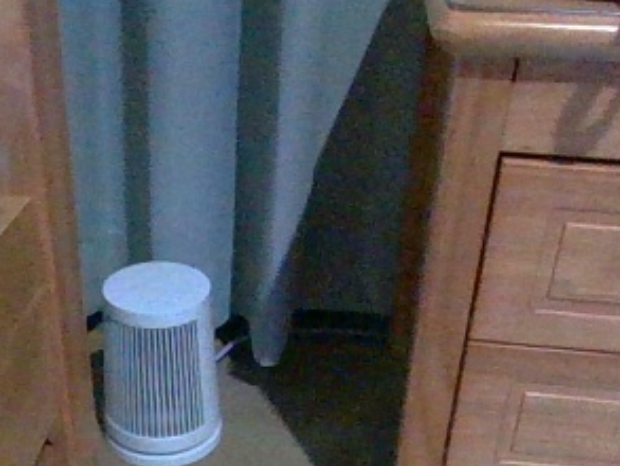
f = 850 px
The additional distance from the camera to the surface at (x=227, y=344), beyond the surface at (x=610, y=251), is 0.453 m.
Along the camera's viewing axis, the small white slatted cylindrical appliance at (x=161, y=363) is 0.830 m out.
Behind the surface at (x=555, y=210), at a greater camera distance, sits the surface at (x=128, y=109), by 0.296 m.
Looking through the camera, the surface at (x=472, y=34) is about 0.540 m away.
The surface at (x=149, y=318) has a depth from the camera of 0.811 m.
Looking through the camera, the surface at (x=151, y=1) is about 0.835 m away.
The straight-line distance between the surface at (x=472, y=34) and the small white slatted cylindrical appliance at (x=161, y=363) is 0.455 m.
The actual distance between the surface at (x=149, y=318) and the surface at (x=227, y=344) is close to 0.251 m.
